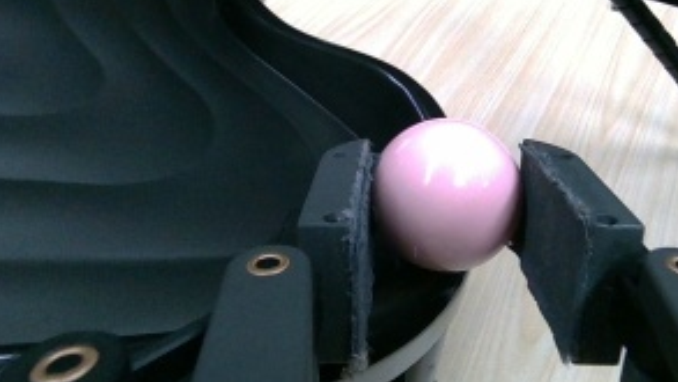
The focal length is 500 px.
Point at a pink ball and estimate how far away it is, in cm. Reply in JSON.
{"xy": [445, 188], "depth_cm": 9.1}
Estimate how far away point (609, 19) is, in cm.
41.9
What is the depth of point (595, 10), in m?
0.428
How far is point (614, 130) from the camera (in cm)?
32.3
